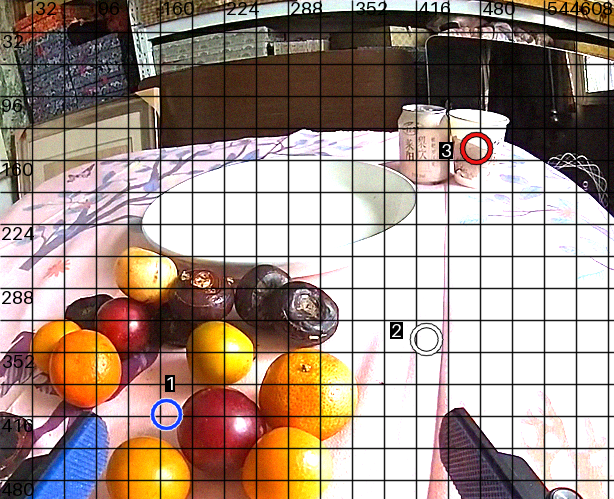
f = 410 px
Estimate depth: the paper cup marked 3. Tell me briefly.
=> 17.2 inches.
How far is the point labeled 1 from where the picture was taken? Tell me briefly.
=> Approximately 8.1 inches.
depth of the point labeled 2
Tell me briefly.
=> Depth: 9.6 inches.
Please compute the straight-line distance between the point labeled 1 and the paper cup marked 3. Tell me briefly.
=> Roughly 16.3 inches.
